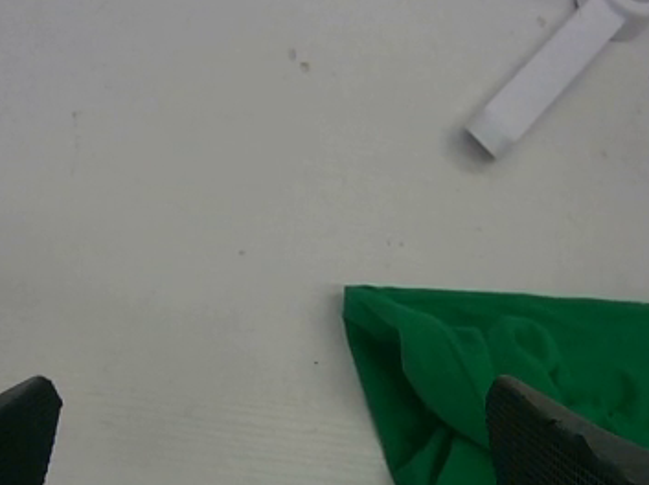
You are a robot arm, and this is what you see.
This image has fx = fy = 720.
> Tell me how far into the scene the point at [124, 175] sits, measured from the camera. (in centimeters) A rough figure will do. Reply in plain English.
Relative to the camera, the point at [124, 175] sits at a depth of 41 cm.
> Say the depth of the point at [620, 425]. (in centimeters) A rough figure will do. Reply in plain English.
The depth of the point at [620, 425] is 40 cm.
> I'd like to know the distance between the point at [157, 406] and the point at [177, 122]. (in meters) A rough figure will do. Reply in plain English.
The distance from the point at [157, 406] to the point at [177, 122] is 0.17 m.
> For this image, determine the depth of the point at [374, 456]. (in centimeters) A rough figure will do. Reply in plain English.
The distance from the camera to the point at [374, 456] is 38 cm.
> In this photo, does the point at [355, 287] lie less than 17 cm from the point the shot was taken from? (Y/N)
N
